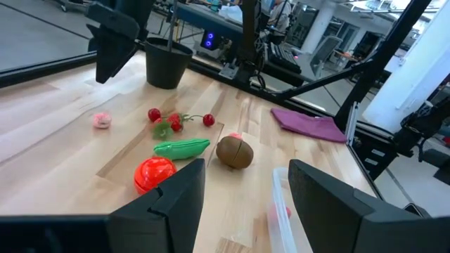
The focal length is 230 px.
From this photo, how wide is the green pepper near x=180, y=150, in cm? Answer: About 2.8 cm, judging by the image.
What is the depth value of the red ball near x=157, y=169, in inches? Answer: The camera is 11.2 in from the red ball near x=157, y=169.
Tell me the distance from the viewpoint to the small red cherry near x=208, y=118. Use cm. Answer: It's roughly 48.9 cm from the lens.
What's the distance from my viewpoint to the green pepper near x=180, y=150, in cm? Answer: The depth is 36.2 cm.
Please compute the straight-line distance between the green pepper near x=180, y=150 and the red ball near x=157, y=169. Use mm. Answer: Estimated: 80 mm.
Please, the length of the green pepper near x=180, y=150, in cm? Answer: Approximately 8.5 cm.
